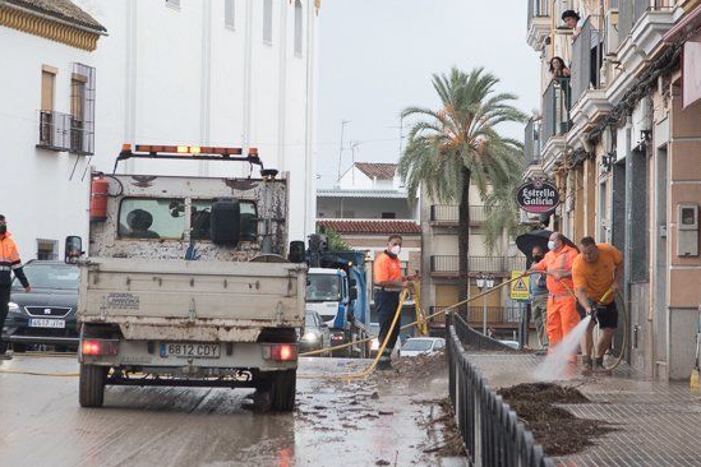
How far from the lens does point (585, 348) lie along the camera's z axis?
22620 millimetres

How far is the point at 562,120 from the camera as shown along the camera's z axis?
36189mm

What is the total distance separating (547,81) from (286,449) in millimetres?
35882

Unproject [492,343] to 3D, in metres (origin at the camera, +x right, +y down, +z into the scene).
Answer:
(2.49, 1.94, 29.89)

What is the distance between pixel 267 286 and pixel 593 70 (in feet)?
47.1

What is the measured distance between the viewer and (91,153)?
161 feet

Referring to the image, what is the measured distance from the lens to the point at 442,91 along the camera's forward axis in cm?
6359

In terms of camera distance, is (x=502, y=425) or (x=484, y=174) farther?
(x=484, y=174)

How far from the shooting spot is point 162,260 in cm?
1622

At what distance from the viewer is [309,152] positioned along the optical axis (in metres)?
71.4

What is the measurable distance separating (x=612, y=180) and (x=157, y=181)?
10445 mm

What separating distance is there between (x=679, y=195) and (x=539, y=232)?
26.5 ft

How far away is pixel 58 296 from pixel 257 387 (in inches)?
464

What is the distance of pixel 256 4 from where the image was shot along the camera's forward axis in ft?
214

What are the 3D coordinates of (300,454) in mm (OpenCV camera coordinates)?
(-380, 1690, 12957)

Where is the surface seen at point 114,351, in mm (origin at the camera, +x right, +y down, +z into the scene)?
(-2235, 1117, 16066)

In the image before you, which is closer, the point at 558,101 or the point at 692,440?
the point at 692,440

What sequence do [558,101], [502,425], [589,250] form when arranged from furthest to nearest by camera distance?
[558,101] > [589,250] > [502,425]

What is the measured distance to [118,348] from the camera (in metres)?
16.1

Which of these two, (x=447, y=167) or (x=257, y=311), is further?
(x=447, y=167)

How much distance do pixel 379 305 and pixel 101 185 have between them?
6.62 meters

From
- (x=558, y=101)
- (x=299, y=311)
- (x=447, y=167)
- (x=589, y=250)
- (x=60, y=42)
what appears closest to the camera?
(x=299, y=311)

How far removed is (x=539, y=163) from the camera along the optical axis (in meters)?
41.3
